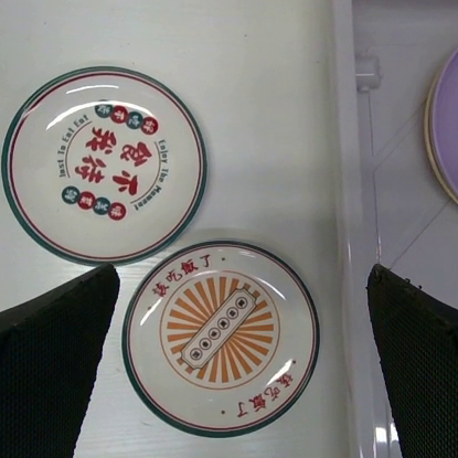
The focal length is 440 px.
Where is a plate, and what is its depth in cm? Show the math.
Position in the image: (104, 152)
Opposite edges: (2, 166), (205, 166)
Apparent size = 205 - 2 = 203 px
Physical size ≈ 18.0 cm
Distance from the camera = focal length × physical size / apparent size = 440 × 18.0 / 203 = 39.0 cm
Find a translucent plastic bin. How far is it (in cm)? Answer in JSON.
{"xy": [403, 10], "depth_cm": 42.3}
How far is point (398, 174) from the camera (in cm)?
42.7
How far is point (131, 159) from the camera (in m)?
0.40
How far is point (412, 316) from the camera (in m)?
0.10
